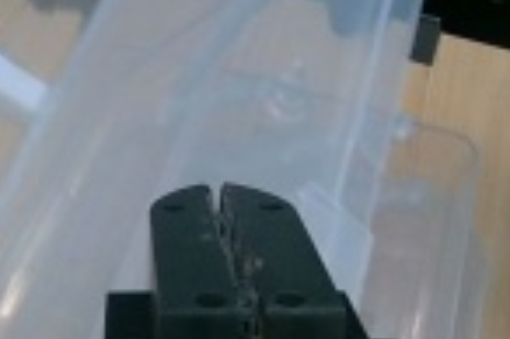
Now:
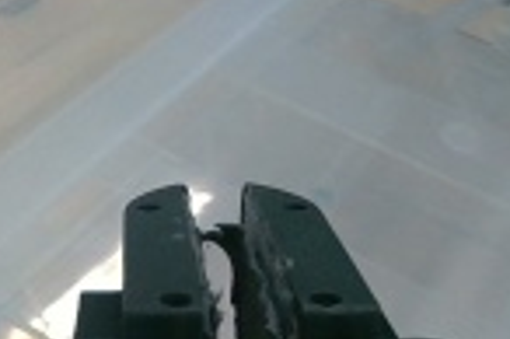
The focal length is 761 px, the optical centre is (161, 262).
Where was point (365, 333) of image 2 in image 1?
on the gripper
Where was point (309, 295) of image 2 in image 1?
on the gripper
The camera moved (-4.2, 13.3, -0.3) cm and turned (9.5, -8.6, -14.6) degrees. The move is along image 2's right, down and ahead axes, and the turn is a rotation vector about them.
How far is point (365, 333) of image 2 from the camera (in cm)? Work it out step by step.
Match in image 1: it moves with the camera, so can't triangulate
Depth by eye: about 8.3 cm
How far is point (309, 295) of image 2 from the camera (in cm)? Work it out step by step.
Match in image 1: it moves with the camera, so can't triangulate
Depth by eye: about 8.6 cm
